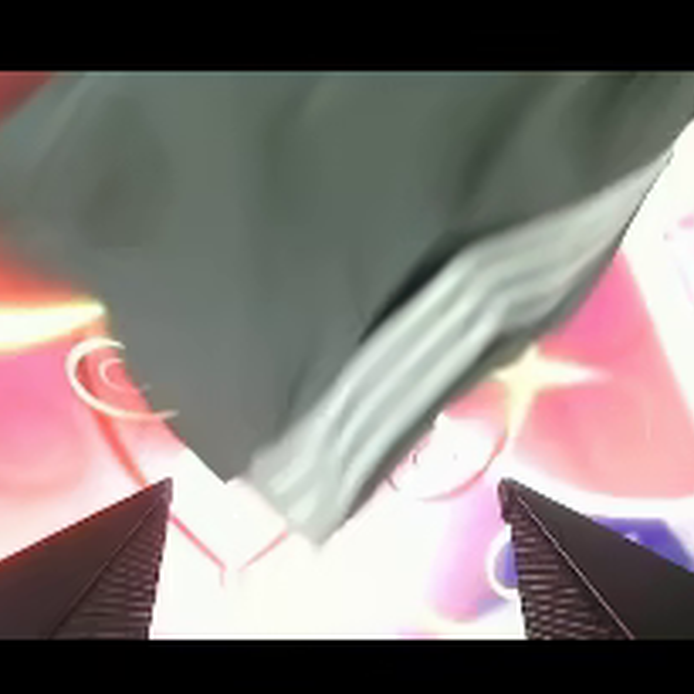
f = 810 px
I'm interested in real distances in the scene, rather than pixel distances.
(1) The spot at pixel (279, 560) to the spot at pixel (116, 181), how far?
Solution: 8.5 inches
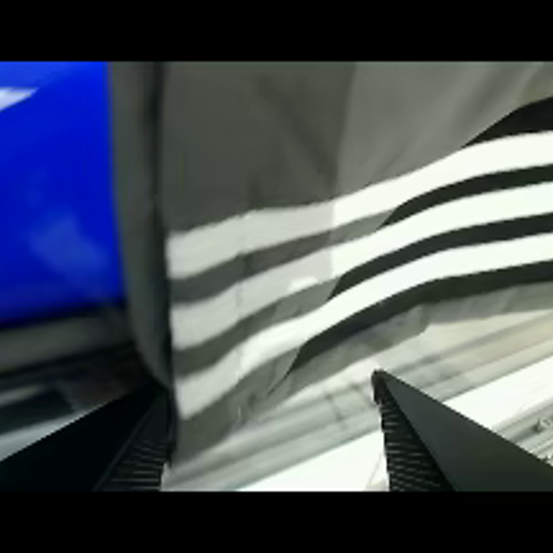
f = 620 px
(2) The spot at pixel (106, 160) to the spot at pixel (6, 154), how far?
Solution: 0.8 inches
